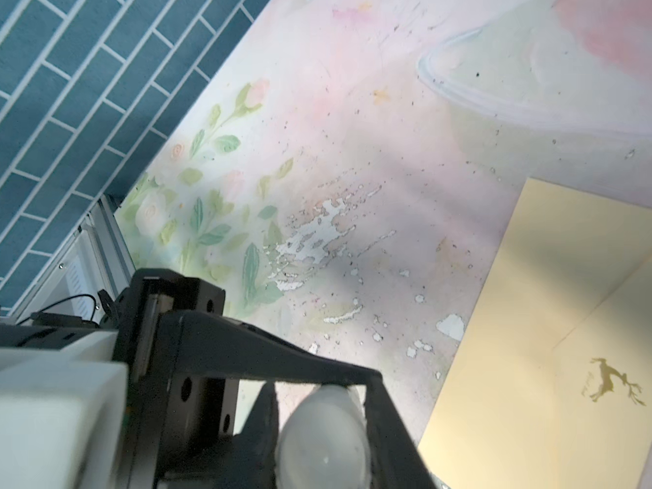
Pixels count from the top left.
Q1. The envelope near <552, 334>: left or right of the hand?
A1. right

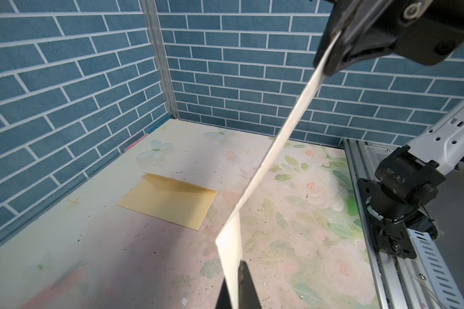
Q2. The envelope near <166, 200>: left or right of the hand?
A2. left

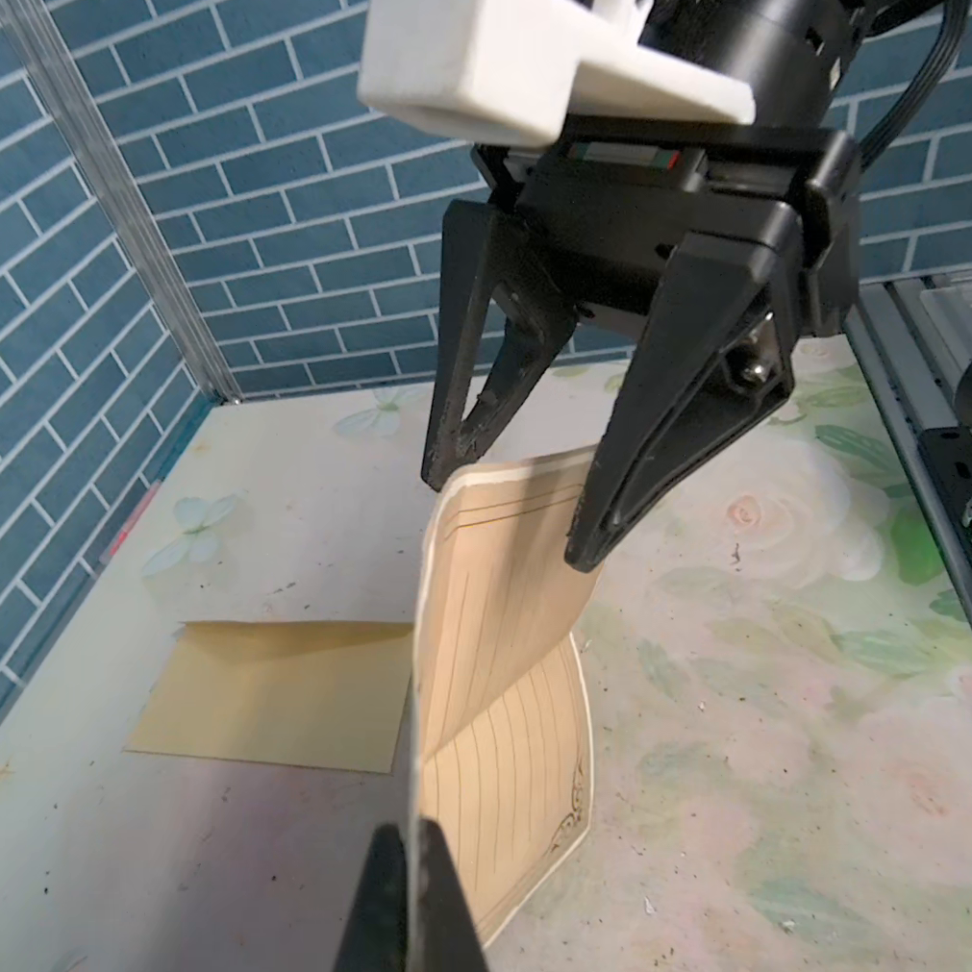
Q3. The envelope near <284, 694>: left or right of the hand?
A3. left

